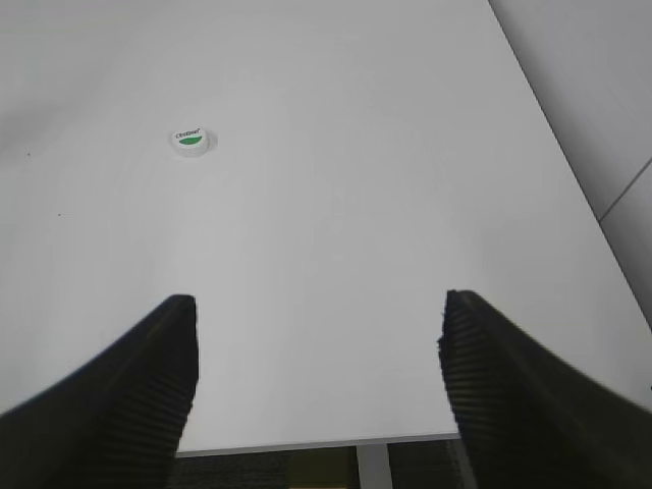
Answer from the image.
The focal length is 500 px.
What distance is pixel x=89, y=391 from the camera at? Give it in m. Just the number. 0.078
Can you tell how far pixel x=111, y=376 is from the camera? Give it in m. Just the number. 0.082
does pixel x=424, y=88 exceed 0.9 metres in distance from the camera No.
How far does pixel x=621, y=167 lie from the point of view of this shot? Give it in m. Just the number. 0.473
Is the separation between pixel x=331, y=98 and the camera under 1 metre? Yes.
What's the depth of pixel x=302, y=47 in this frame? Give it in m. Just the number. 0.569
